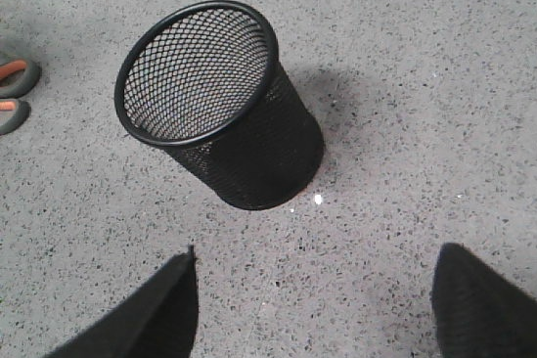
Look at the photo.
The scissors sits 15.9 inches from the camera.
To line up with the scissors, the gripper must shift left.
